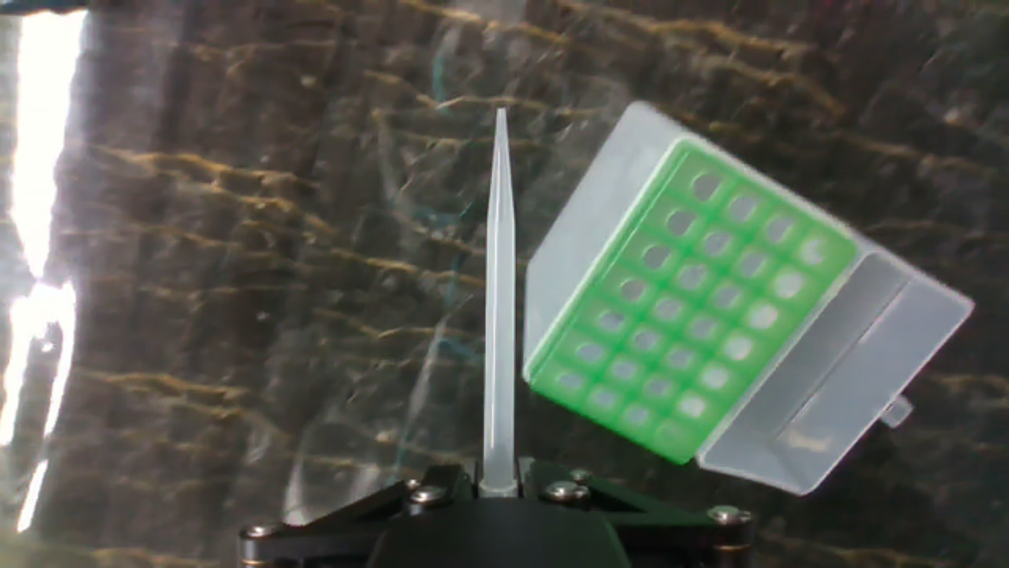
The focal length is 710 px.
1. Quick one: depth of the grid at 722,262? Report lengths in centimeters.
28.8 cm
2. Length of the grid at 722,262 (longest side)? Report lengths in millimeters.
120 mm
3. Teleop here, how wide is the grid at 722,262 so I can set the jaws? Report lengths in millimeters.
85 mm
